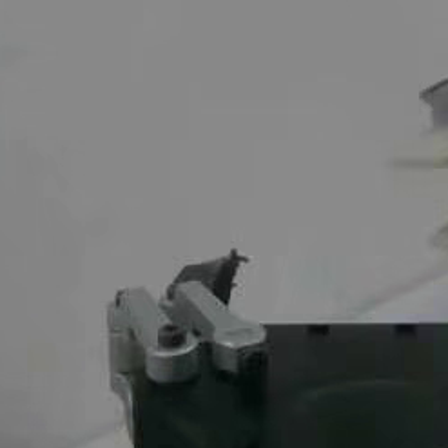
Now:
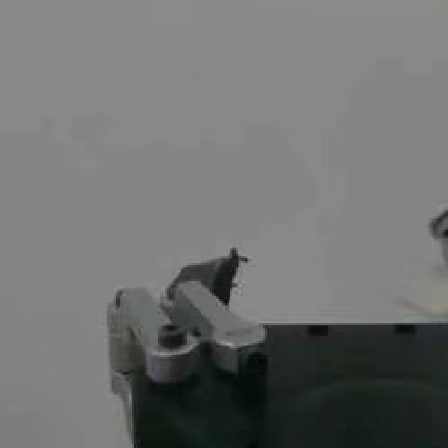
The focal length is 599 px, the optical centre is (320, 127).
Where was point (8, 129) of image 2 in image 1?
out of view
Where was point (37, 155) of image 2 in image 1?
[5, 81]
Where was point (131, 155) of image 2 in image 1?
[104, 74]
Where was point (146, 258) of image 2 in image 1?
[129, 178]
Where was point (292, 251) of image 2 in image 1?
[277, 160]
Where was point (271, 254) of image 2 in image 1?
[255, 165]
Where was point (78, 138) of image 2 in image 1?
[47, 61]
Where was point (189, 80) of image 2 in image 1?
out of view
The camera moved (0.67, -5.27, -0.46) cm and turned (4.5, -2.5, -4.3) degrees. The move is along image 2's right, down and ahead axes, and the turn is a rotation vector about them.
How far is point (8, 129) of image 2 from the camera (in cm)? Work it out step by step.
Same point in image 1: out of view, so can't triangulate
Depth ≈ 64.3 cm
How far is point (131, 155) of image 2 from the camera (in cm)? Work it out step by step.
Same point in image 1: (104, 74)
Lens distortion: small
Without the rotation = (104, 74) rotated by (-4.5, 2.5, 4.3) degrees = (137, 107)
Disparity in y = 107 - 155 = -48 px
Pixels from centre = 107 - 127 = -20 px
Depth = (focal length × move down - pixels from centre × move ahead) / disparity = (599 × (-5.27) - (-20) × (-0.46)) / (-48) = (-3156.73 - 9.2) / (-48) = -3165.93 / (-48) = 66.0 cm
